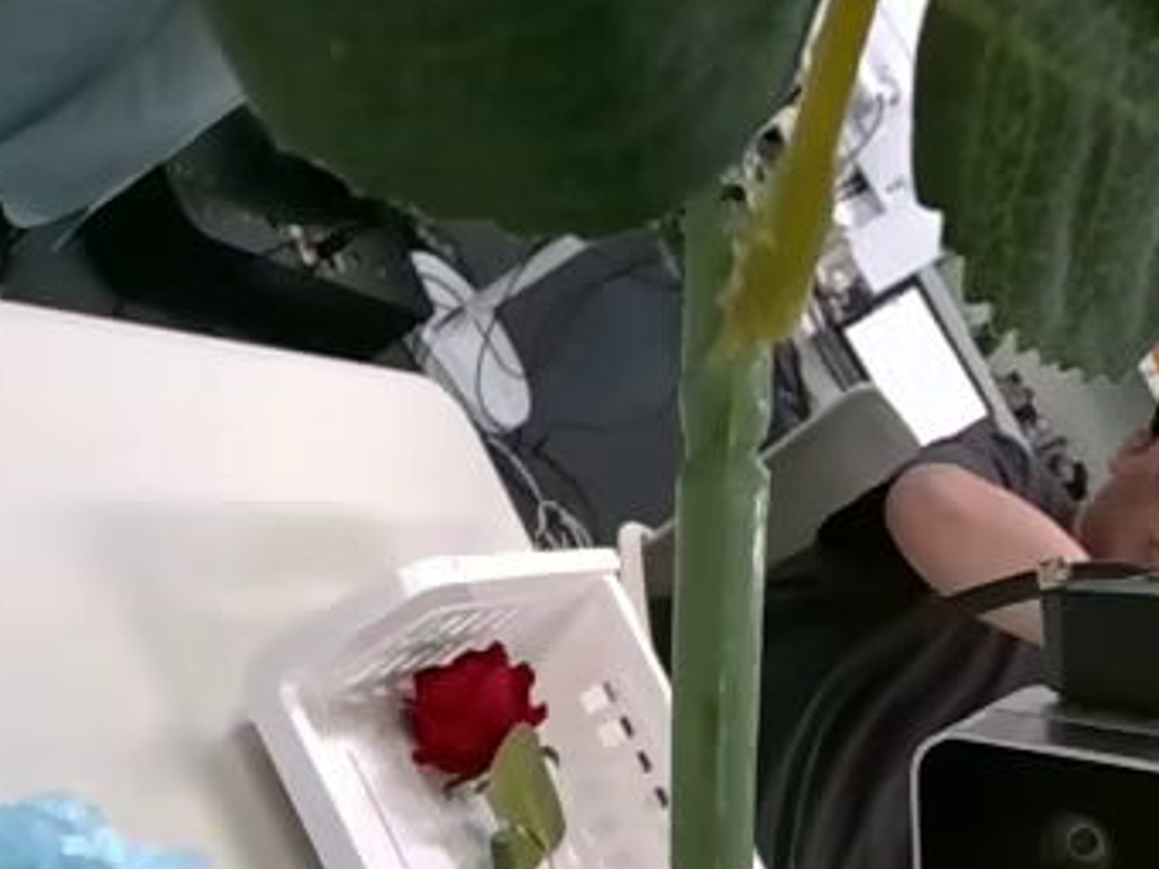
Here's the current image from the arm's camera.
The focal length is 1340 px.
the small deep-red rose near (465,713) how wide Answer: Close to 69 mm.
what is distance of the small deep-red rose near (465,713) to the camera Answer: 725 mm, roughly.
